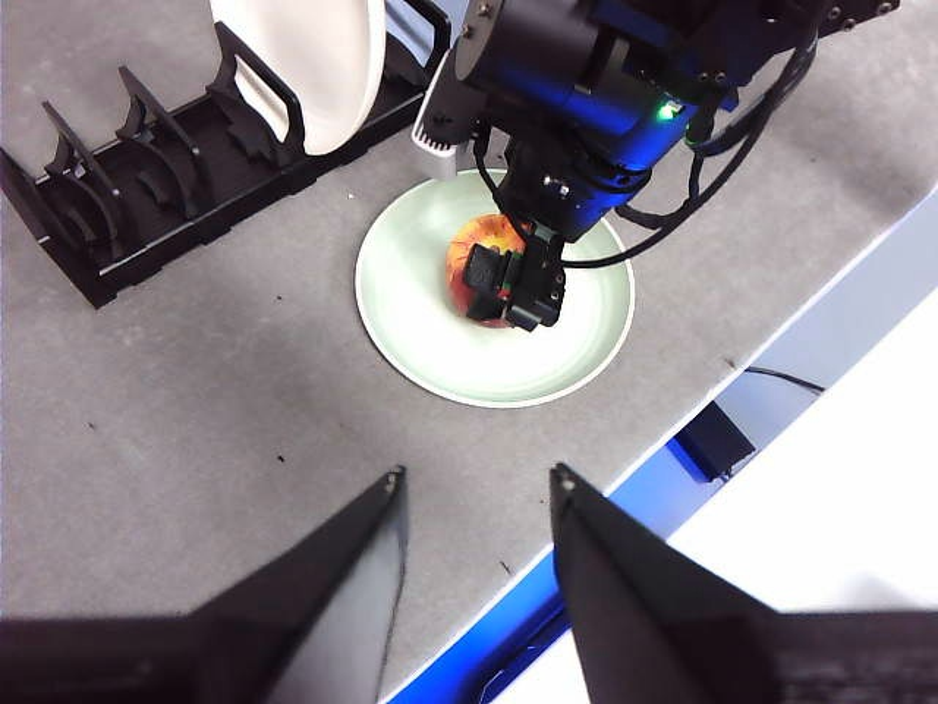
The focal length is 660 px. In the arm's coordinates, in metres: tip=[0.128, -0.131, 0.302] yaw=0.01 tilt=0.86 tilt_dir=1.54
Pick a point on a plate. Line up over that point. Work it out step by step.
Plate: at (438, 338)
Where the gripper would land: (456, 655)
Offset right in the picture ≈ -0.016 m
Offset up in the picture ≈ 0.204 m
Picture right, in the arm's axes = (cos(yaw), sin(yaw)) = (cos(0.01), sin(0.01)) = (1.000, 0.010)
Picture up, in the arm's axes = (-sin(yaw), cos(yaw)) = (-0.010, 1.000)
Move = offset right × picture right + offset up × picture up = -0.016 × (1.000, 0.010) + 0.204 × (-0.010, 1.000) = (-0.018, 0.204) m
Target = tip + move = (0.128, -0.131) + (-0.018, 0.204) = (0.110, 0.073) m
Length of the move = √((-0.018)² + 0.204²) = 0.205 m
Lined up before the move (within 0.02 m)? 0.205 ≥ 0.02, so no
